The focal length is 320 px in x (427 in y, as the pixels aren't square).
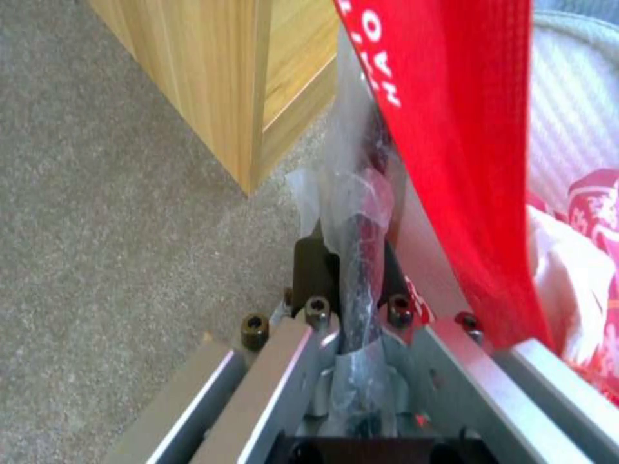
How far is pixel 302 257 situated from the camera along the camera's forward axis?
127mm

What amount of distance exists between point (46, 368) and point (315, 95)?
35.5 cm

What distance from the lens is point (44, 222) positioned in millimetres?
337

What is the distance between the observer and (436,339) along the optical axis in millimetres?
85

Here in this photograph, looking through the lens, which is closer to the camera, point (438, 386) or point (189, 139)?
point (438, 386)

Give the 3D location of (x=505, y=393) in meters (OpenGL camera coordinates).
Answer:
(0.043, -0.026, -0.069)

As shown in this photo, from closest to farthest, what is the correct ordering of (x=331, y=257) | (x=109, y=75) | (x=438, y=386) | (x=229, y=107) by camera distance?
(x=438, y=386) < (x=331, y=257) < (x=229, y=107) < (x=109, y=75)

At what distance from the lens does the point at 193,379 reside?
7.3cm

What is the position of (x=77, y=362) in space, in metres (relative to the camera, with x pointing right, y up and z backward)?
(-0.228, -0.095, -0.306)

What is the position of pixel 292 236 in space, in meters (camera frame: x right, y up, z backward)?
(-0.020, -0.002, -0.387)

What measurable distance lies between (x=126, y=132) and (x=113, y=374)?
214 mm

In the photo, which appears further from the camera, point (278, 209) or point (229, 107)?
point (278, 209)

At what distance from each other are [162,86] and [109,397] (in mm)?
277

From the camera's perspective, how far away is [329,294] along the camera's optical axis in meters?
0.114

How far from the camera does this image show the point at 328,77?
386mm

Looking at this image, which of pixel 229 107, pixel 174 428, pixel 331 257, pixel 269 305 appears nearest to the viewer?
pixel 174 428

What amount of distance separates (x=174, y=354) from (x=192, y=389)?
287 mm

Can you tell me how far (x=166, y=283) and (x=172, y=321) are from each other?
1.28 inches

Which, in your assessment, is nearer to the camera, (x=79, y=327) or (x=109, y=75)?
(x=79, y=327)

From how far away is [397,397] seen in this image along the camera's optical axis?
0.333ft

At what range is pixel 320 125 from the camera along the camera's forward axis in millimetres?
441

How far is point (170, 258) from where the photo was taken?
1.153 feet

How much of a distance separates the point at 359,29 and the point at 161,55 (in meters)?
0.336
